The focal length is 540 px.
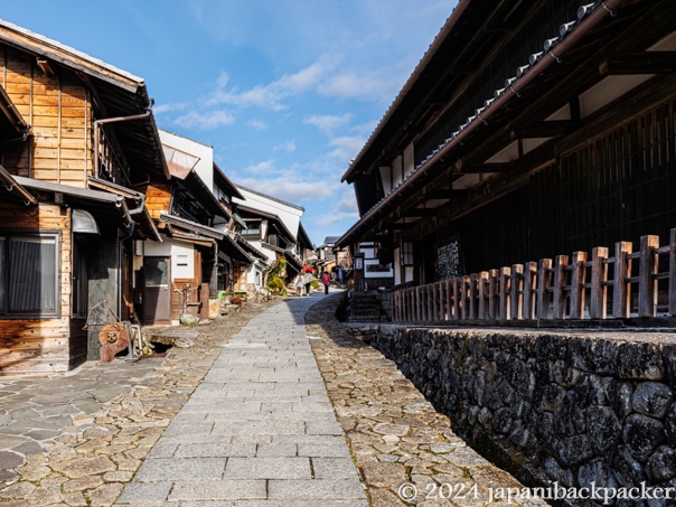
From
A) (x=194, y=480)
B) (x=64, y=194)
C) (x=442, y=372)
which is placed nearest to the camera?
(x=194, y=480)

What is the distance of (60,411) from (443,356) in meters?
5.35

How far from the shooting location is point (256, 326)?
1890 cm

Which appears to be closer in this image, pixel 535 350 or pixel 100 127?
pixel 535 350

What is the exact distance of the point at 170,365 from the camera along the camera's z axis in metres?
10.4

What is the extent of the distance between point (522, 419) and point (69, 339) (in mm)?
9021

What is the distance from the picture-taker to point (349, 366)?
1013 cm

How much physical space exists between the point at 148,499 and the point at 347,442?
219 centimetres

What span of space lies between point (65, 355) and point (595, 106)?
10170 mm

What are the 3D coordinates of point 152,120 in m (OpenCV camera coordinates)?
(-4.57, -3.29, 13.50)

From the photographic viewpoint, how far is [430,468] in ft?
16.9

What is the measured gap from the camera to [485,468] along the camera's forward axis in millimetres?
5128

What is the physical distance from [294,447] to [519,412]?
2.30 metres

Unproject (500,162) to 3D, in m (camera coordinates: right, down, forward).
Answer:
(2.88, -1.60, 9.47)

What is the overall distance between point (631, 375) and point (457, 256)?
29.9 ft

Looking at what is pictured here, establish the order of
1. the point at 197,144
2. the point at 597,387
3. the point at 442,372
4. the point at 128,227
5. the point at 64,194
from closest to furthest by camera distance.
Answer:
the point at 597,387
the point at 442,372
the point at 64,194
the point at 128,227
the point at 197,144

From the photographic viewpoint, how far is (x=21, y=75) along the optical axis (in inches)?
470

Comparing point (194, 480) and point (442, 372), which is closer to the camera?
point (194, 480)

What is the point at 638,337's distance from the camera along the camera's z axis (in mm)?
3783

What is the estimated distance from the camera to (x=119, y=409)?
7.19 metres

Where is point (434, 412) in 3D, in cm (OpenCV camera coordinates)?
(128, 209, 708)

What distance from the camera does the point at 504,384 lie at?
227 inches

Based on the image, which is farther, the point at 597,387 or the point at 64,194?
the point at 64,194
